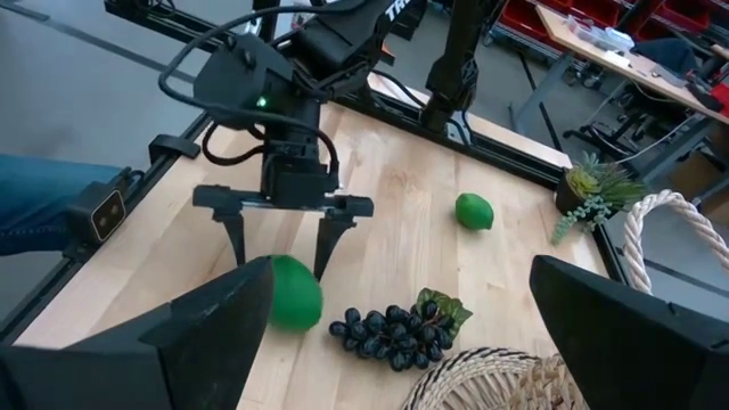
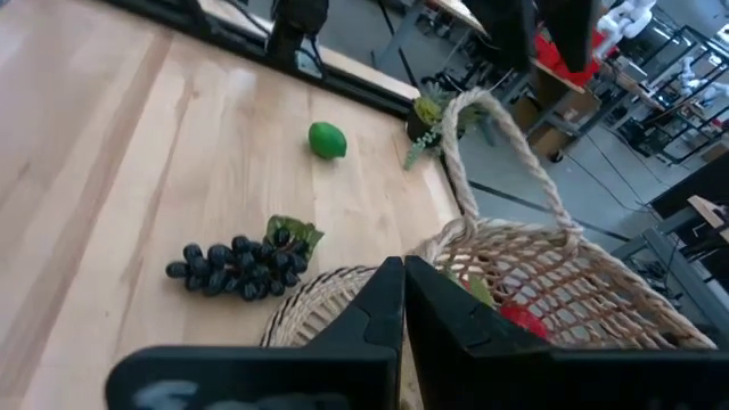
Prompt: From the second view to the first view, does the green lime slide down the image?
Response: Yes.

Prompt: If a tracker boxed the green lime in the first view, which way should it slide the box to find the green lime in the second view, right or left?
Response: Left.

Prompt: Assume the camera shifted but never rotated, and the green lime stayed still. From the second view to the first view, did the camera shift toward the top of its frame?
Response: Yes.

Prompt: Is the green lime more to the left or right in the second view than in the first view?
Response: Left.

